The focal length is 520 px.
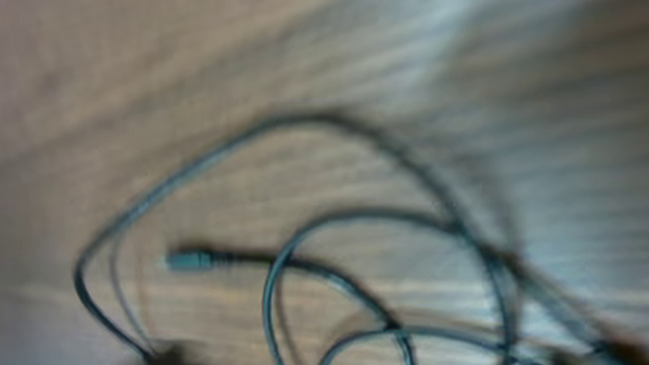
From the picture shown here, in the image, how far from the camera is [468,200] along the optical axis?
19.7 cm

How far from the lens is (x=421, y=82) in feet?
0.609

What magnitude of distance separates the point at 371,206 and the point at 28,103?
0.194 metres

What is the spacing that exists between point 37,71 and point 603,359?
0.293m

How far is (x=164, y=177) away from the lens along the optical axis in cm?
26.5

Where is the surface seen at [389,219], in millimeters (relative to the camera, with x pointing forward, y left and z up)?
(217, -28, -15)

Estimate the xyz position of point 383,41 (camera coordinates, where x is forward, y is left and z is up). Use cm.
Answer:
(18.6, -2.2, 5.1)

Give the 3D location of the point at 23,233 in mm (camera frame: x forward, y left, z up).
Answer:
(342, 186, -32)

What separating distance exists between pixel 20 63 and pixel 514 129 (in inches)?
9.57

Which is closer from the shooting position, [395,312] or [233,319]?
[395,312]

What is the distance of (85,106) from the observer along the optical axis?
0.877 ft

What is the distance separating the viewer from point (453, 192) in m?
0.198

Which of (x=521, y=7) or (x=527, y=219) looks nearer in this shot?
(x=521, y=7)

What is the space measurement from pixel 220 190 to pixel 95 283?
13.4 centimetres

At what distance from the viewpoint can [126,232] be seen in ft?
0.972

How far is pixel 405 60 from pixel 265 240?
0.114 meters

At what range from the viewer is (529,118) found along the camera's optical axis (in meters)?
0.174

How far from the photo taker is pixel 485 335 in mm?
220

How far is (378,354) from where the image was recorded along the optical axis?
0.253m

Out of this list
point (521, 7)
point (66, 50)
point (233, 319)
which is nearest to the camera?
point (521, 7)

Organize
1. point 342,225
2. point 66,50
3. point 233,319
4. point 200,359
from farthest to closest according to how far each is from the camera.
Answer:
point 200,359 > point 233,319 > point 66,50 > point 342,225
